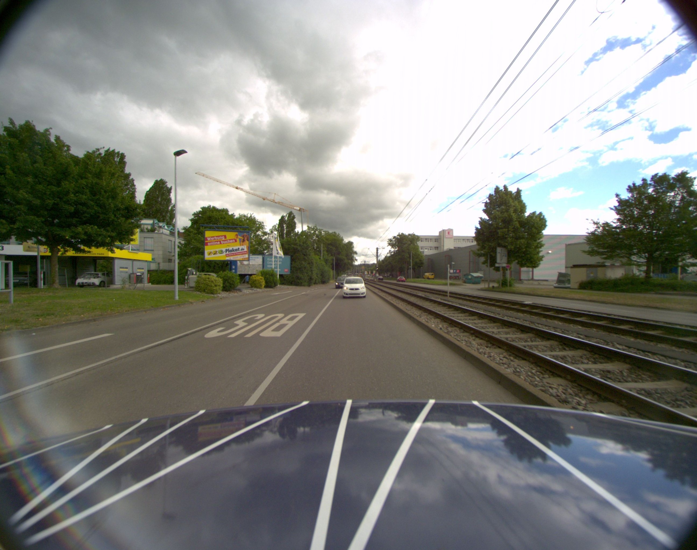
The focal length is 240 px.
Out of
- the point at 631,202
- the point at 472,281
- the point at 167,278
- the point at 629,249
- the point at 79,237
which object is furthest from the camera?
the point at 472,281

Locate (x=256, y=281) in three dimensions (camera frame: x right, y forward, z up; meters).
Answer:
(-9.45, 24.79, -0.40)

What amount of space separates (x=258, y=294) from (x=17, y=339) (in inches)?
609

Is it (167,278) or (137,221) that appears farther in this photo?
(167,278)

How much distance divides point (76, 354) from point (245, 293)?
15128 millimetres

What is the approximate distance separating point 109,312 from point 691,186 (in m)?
35.1

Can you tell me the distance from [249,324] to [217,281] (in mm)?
10327

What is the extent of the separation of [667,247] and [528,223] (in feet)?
33.4

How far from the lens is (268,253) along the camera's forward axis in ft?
118

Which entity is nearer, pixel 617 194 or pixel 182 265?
pixel 617 194

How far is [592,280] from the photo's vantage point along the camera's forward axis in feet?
74.8

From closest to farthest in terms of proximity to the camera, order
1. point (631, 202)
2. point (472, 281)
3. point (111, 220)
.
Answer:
point (111, 220)
point (631, 202)
point (472, 281)

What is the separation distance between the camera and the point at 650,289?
1787cm

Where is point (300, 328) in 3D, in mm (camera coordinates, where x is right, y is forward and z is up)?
(-1630, 8088, -1658)

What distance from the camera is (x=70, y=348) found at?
5.92 m

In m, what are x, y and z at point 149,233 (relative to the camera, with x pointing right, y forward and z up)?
(-29.08, 35.53, 6.43)

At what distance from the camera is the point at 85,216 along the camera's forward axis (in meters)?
11.9

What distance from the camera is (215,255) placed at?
70.1ft

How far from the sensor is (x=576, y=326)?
7.11 meters

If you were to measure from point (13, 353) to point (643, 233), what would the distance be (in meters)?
31.4

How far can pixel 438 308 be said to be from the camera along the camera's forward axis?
11.5 metres

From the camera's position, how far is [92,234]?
1201 centimetres
